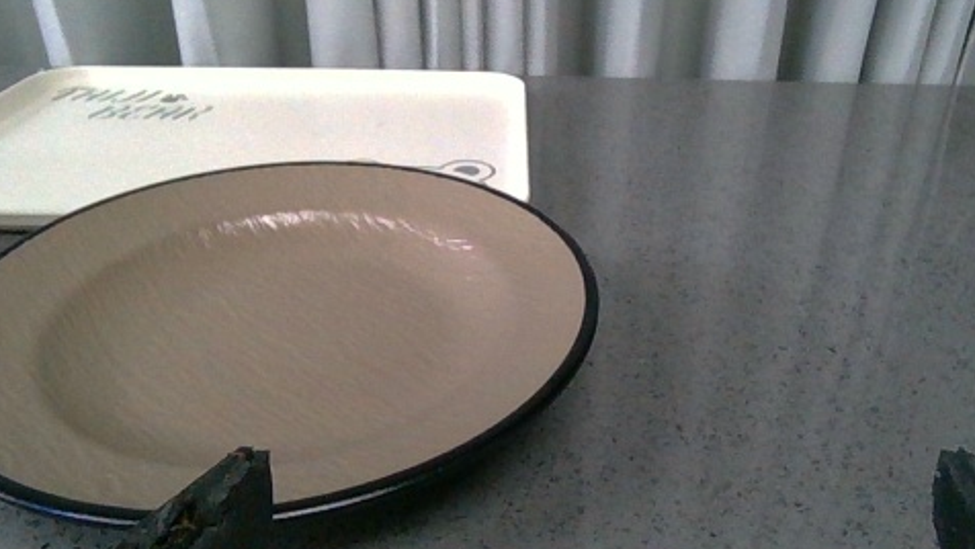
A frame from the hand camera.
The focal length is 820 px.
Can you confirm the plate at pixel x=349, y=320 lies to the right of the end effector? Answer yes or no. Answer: no
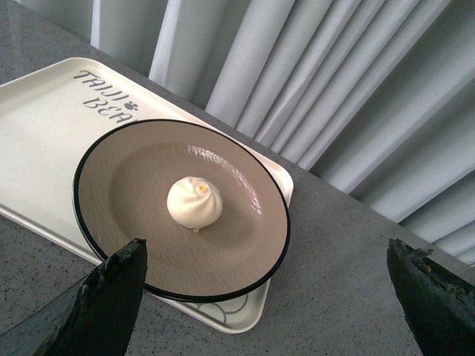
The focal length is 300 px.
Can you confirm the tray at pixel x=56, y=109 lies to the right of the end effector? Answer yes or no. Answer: no
